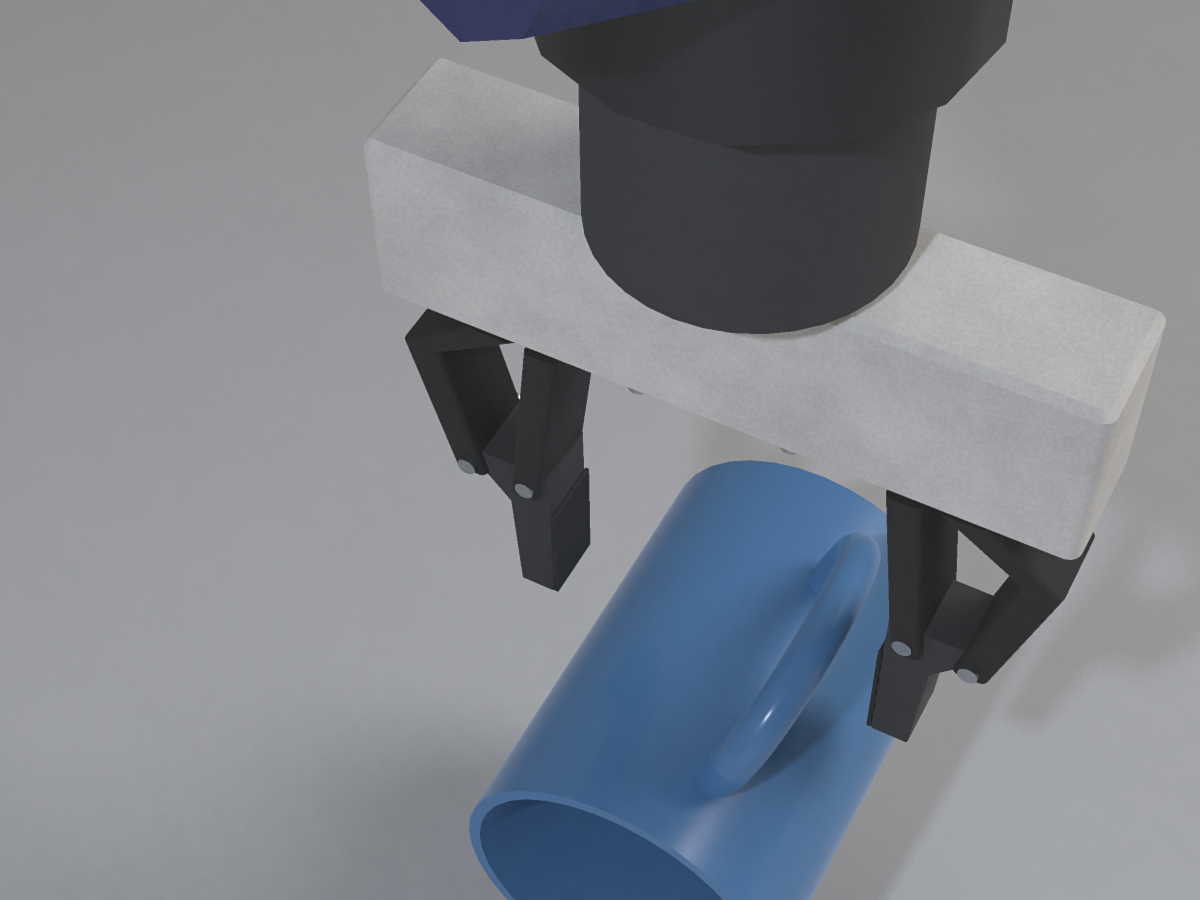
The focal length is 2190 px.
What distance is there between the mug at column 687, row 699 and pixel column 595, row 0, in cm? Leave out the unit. 24.5
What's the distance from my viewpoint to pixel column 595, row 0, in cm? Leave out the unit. 29.2
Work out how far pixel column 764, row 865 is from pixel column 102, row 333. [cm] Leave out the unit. 42.9
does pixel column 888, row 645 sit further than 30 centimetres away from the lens Yes.
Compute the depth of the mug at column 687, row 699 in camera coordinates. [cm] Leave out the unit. 50.6
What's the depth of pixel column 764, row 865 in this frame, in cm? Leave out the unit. 49.6
